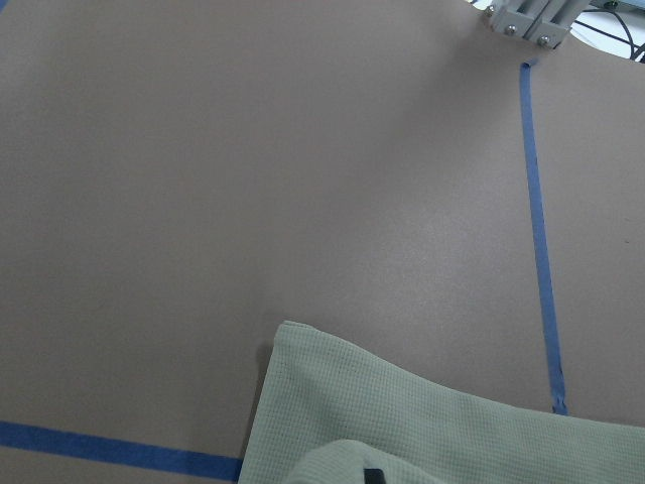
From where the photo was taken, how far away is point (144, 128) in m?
0.299

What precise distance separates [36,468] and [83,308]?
7.6cm

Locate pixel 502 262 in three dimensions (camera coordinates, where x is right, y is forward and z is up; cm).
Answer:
(11.9, 31.1, -1.2)

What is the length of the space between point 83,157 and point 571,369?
1.056ft

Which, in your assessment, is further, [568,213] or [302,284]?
[568,213]

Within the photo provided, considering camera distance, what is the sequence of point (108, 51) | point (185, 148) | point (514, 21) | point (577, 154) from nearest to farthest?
point (185, 148) → point (108, 51) → point (577, 154) → point (514, 21)

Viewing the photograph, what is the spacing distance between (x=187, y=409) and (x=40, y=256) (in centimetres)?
11.4

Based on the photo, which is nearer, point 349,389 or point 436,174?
point 349,389

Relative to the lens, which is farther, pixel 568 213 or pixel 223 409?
pixel 568 213

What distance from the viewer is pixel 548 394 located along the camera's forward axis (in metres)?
0.274

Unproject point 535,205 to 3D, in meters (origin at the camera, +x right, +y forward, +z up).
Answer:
(0.154, 0.340, 0.029)

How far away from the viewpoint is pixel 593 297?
31.4cm

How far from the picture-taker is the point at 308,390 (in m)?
0.240

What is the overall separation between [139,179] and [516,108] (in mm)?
295

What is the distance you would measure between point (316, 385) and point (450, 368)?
0.080 m

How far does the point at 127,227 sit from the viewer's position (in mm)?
267

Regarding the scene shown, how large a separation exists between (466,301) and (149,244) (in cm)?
19.2

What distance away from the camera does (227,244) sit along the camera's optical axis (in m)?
0.275

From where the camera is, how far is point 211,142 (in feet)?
0.999

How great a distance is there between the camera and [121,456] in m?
0.217

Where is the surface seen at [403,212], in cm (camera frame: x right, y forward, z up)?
(5.4, 31.2, 2.2)

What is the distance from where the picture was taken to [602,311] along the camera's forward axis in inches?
12.22

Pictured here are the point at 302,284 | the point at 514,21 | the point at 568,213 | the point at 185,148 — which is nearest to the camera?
the point at 302,284
